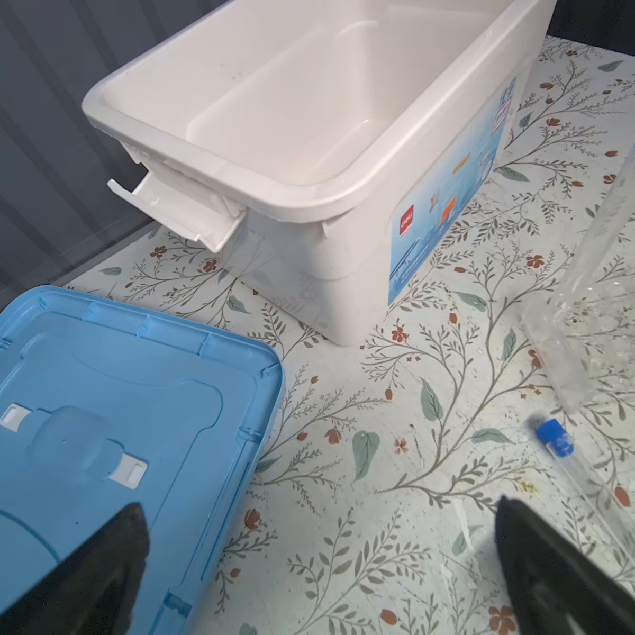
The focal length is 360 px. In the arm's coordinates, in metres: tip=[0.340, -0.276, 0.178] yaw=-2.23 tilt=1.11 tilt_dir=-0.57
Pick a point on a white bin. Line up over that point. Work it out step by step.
White bin: pixel (312, 122)
Going straight down, the gripper lands at: (367, 566)
Offset right in the image ≈ -0.022 m
Offset up in the image ≈ 0.391 m
Image right, in the arm's axes = (cos(yaw), sin(yaw)) = (cos(-2.23), sin(-2.23)) = (-0.612, -0.790)
Image up, in the arm's axes = (-sin(yaw), cos(yaw)) = (0.790, -0.612)
Move = offset right × image right + offset up × image up = -0.022 × (-0.612, -0.790) + 0.391 × (0.790, -0.612) = (0.322, -0.222) m
New position = tip + move = (0.340, -0.276) + (0.322, -0.222) = (0.662, -0.498) m
Distance to move = √(0.322² + (-0.222)²) = 0.391 m
Lined up before moving (within 0.02 m)? 0.391 ≥ 0.02, so no
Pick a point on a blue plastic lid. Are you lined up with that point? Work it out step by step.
Blue plastic lid: pixel (552, 435)
Going straight down, the gripper lands at: (367, 566)
Offset right in the image ≈ 0.128 m
Offset up in the image ≈ 0.064 m
Image right, in the arm's axes = (cos(yaw), sin(yaw)) = (cos(-2.23), sin(-2.23)) = (-0.612, -0.790)
Image up, in the arm's axes = (-sin(yaw), cos(yaw)) = (0.790, -0.612)
Move = offset right × image right + offset up × image up = 0.128 × (-0.612, -0.790) + 0.064 × (0.790, -0.612) = (-0.028, -0.140) m
New position = tip + move = (0.340, -0.276) + (-0.028, -0.140) = (0.312, -0.416) m
Distance to move = √((-0.028)² + (-0.140)²) = 0.143 m
Lined up (within 0.02 m)? 0.143 ≥ 0.02, so no
